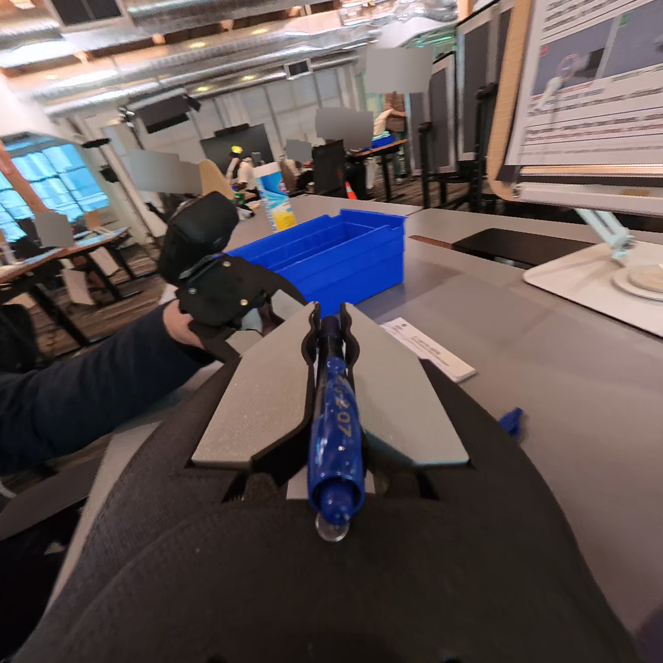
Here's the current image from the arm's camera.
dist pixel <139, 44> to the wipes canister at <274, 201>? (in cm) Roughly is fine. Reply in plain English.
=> The actual distance between pixel <139, 44> and the wipes canister at <274, 201> is close to 578cm.
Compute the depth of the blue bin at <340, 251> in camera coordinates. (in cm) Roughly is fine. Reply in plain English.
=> The blue bin at <340, 251> is at a depth of 38cm.
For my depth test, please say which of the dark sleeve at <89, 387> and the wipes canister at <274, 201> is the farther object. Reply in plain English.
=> Of the dark sleeve at <89, 387> and the wipes canister at <274, 201>, the camera is farther from the wipes canister.
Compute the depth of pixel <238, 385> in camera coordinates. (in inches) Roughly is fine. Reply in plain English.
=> In camera coordinates, pixel <238, 385> has a depth of 3in.
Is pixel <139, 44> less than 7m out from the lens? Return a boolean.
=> true
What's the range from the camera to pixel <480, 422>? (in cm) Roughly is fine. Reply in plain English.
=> The distance between the lens and pixel <480, 422> is 7cm.
